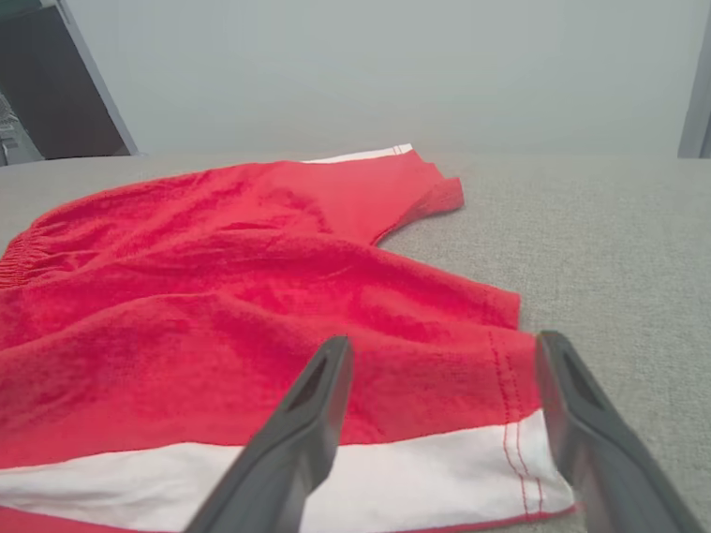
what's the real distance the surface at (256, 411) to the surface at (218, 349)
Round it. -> About 0.04 m
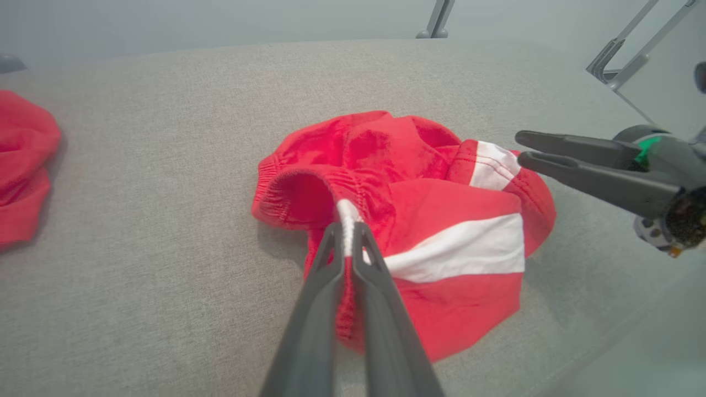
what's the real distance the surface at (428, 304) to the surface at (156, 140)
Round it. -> About 0.26 m
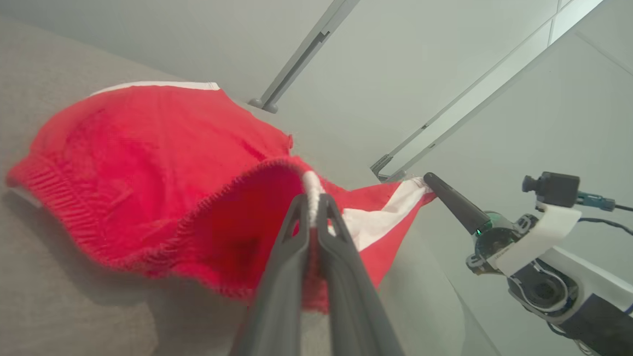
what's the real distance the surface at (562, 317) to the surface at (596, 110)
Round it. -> About 1.14 m
